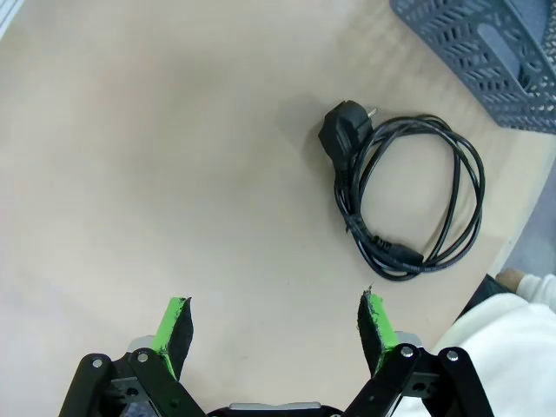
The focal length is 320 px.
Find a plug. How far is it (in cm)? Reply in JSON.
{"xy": [346, 126], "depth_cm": 22.8}
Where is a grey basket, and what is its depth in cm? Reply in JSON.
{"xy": [497, 43], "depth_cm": 26.6}
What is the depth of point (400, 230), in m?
0.29
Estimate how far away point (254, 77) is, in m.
0.24
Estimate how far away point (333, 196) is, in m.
0.27
